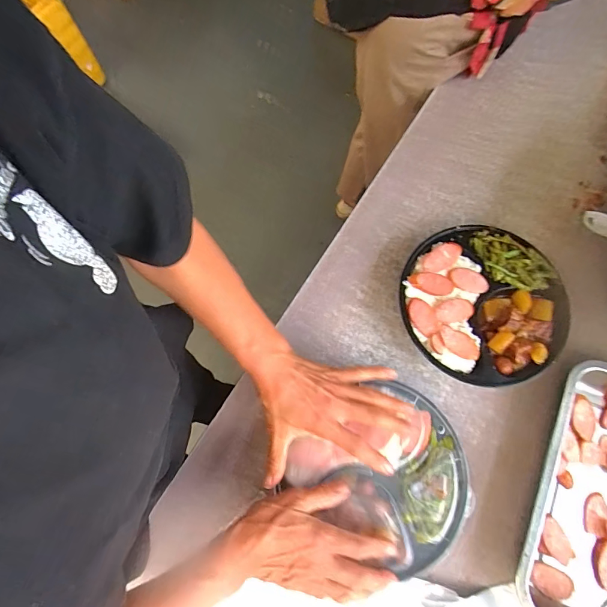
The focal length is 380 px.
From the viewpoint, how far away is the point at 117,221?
295 mm

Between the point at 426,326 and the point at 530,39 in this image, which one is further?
the point at 530,39

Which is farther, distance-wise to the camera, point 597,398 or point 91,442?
point 597,398

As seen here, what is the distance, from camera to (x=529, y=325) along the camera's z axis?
0.49m

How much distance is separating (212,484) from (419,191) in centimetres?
50.2

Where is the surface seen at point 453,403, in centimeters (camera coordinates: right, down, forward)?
(19.5, 13.1, 49.7)

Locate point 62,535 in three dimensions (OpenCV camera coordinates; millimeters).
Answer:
(-106, 102, 167)

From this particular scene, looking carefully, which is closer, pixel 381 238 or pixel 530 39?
pixel 381 238

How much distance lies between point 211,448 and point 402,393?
24.5cm

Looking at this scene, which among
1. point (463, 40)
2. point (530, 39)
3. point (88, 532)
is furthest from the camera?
point (530, 39)

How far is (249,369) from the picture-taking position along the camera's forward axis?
1.273 ft

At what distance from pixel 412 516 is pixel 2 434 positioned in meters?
0.40

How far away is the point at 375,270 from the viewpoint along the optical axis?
0.55 m

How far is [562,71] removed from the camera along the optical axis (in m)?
0.67

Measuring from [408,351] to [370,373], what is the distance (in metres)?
0.11

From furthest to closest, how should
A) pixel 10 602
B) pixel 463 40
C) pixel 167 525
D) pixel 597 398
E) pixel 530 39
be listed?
pixel 530 39
pixel 463 40
pixel 597 398
pixel 167 525
pixel 10 602

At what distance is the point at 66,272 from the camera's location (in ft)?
0.63

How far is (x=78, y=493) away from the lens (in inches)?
6.91

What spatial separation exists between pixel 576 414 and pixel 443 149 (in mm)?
426

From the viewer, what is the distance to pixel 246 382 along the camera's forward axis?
19.13 inches

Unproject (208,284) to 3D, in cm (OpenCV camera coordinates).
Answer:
(-9.2, -1.9, 37.0)

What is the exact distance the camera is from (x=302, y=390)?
395 millimetres
